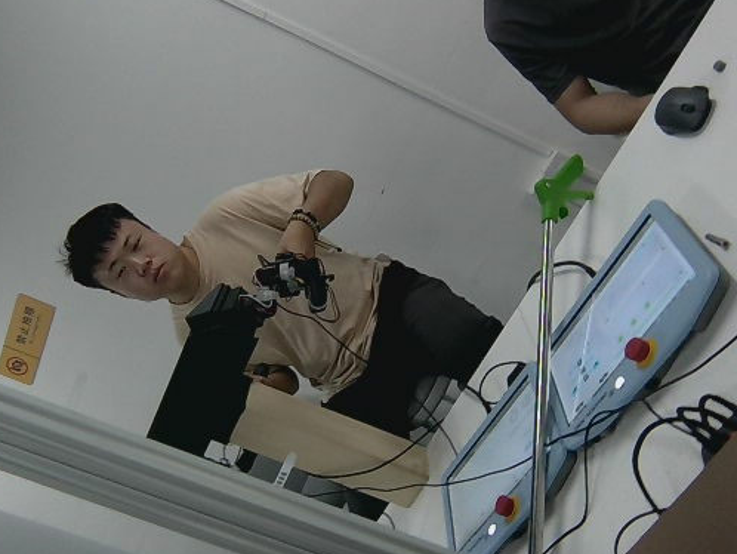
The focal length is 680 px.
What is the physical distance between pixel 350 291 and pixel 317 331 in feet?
0.42

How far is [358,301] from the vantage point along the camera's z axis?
5.567 ft

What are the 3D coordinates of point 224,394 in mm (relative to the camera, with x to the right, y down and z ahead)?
(-273, 223, 1277)

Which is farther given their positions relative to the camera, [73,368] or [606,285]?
[73,368]

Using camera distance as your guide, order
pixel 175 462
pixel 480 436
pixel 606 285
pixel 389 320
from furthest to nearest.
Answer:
pixel 389 320 > pixel 480 436 > pixel 606 285 > pixel 175 462

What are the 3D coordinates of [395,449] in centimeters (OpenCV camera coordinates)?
(5.5, 34.8, 137.5)

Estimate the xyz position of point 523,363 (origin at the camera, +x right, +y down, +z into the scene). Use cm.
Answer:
(25.9, 14.6, 115.6)

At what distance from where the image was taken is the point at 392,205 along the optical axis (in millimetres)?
2488

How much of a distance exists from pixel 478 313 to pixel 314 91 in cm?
117.4

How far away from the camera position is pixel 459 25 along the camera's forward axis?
7.388 feet

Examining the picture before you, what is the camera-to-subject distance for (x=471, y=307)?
4.919 ft

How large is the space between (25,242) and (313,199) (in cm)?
145.0

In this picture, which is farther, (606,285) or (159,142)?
(159,142)

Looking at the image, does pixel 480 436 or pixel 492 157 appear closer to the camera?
pixel 480 436

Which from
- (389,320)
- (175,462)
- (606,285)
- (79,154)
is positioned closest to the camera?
(175,462)

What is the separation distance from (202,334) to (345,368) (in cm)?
56.6

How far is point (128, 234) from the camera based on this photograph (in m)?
1.55

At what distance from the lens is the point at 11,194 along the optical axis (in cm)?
243.8

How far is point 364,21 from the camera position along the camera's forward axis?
2237mm

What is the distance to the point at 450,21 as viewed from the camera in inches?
88.45

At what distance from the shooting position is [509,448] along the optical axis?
41.11 inches

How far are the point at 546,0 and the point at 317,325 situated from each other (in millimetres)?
878

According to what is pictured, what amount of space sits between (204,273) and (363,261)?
403 mm
